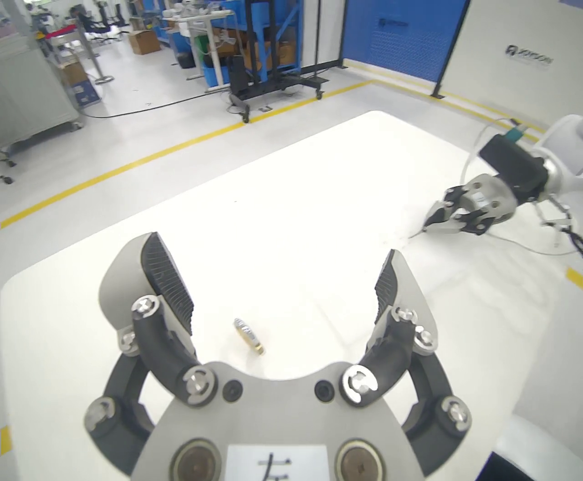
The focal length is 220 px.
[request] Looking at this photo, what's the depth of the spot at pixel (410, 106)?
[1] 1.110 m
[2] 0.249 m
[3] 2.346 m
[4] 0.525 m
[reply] 3
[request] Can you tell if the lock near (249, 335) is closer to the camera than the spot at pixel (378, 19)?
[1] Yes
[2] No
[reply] 1
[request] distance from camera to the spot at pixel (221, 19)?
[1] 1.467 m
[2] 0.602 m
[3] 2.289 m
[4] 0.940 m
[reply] 3
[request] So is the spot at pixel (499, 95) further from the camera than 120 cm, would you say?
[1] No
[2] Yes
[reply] 2
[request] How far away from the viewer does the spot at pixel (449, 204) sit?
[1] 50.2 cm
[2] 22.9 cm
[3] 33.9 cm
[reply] 3
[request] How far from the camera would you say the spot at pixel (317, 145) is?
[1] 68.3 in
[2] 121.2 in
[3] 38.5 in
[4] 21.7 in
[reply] 4
